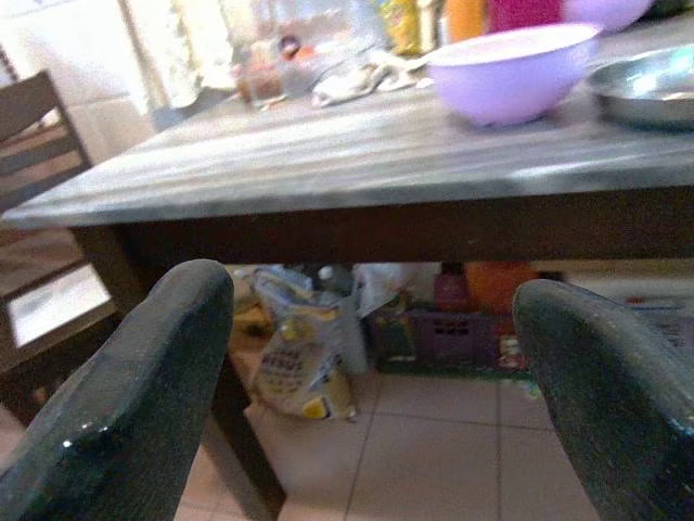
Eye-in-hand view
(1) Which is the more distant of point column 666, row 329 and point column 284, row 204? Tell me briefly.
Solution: I think point column 666, row 329.
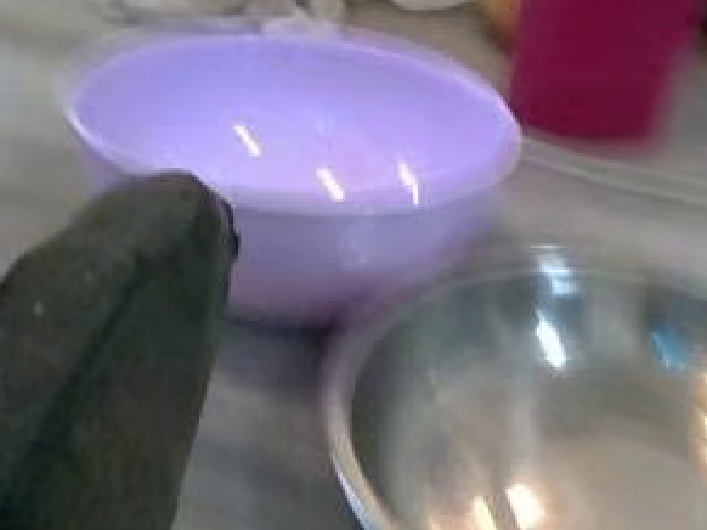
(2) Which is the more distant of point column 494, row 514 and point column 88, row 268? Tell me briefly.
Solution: I think point column 494, row 514.
